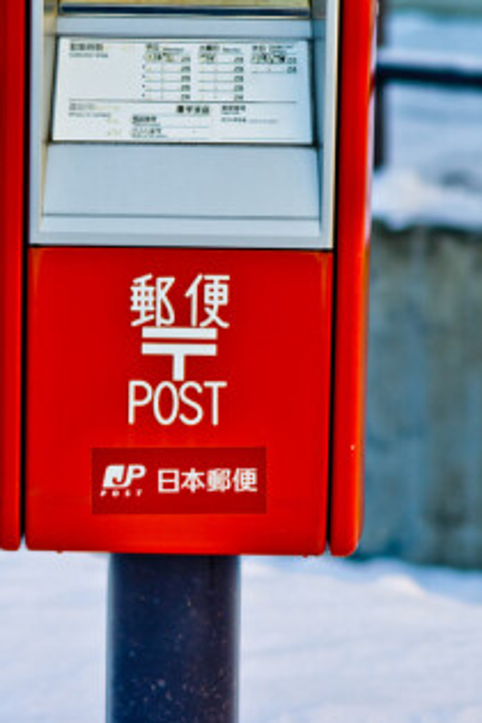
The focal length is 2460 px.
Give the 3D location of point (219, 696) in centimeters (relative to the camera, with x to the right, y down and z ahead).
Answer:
(-3, 48, 355)

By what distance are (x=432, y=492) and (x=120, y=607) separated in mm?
3631

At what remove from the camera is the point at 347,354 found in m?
3.38

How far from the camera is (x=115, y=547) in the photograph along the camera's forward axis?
3370 mm

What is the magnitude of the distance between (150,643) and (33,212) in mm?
657

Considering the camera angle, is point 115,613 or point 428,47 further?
point 428,47

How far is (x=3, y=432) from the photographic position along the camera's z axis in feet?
11.1

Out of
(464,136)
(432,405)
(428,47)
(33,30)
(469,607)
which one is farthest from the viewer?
(428,47)

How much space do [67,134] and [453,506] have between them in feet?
12.9

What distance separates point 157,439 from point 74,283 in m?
0.24

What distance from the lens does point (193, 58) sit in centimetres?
331

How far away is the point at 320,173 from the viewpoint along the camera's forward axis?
3316 mm

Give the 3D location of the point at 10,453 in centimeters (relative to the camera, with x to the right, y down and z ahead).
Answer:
(-32, 13, 338)

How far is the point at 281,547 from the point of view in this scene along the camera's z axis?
3387mm

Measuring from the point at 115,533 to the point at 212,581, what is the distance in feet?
0.69

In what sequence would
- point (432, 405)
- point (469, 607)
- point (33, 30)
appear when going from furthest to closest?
1. point (432, 405)
2. point (469, 607)
3. point (33, 30)

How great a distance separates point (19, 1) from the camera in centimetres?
327

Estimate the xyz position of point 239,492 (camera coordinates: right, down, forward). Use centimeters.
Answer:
(0, 18, 337)

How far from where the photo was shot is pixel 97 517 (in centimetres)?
337

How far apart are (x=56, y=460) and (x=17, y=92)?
50 centimetres

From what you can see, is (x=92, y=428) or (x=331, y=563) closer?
(x=92, y=428)

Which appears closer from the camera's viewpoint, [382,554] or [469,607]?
[469,607]

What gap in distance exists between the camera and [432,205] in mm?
7186
